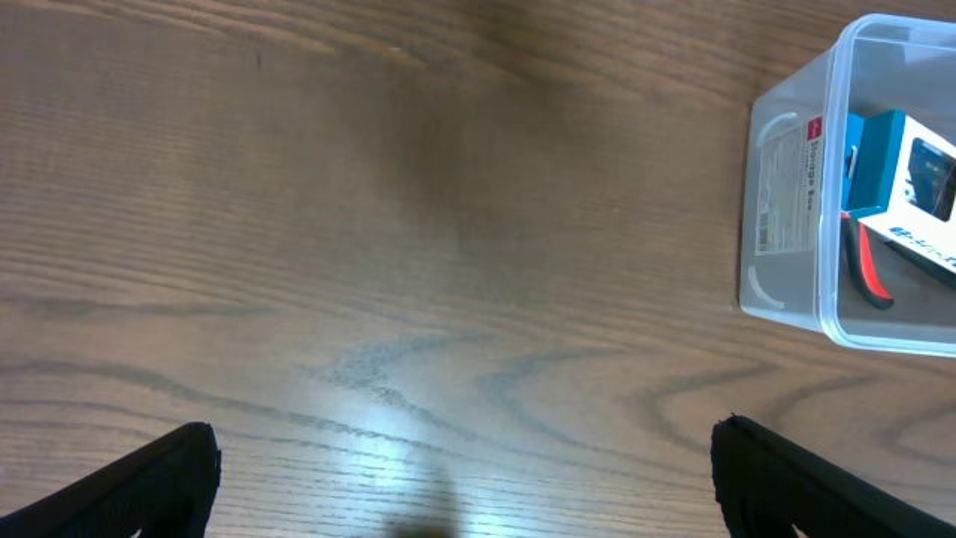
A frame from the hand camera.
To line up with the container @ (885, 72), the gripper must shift right.
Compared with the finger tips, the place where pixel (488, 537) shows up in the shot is lower.
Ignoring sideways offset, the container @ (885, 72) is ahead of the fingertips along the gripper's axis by 26.7cm.
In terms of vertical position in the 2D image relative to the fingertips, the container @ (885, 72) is further up.
